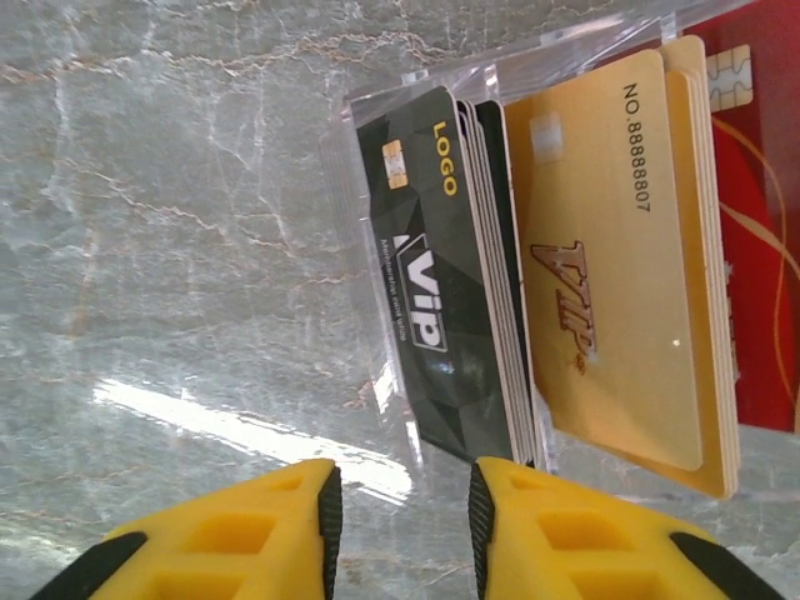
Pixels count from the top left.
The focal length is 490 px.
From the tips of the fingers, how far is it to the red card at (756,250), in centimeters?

8 centimeters away.

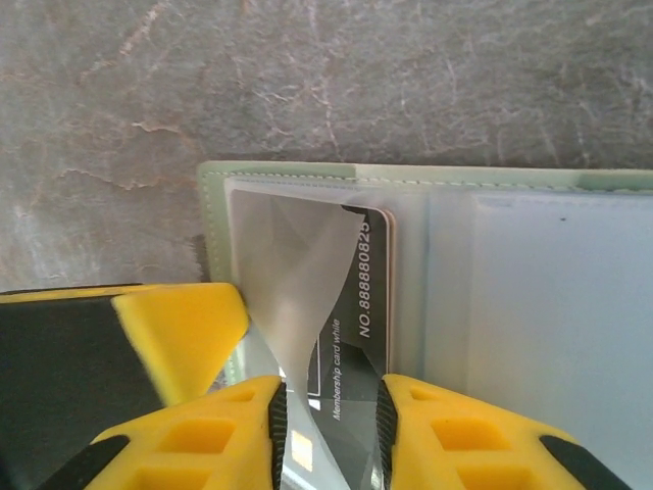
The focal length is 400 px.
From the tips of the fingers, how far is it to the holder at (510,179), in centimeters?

6 centimeters away.

